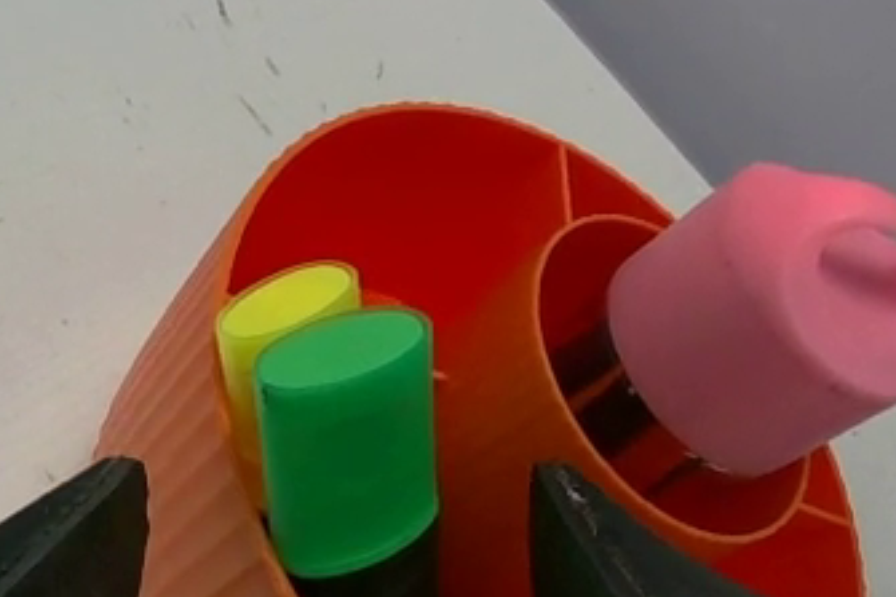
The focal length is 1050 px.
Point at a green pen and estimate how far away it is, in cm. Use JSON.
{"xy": [346, 381], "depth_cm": 13.2}
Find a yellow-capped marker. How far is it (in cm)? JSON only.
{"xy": [322, 287], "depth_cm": 15.8}
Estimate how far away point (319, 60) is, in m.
0.356
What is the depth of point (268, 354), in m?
0.144
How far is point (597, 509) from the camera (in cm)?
11.9
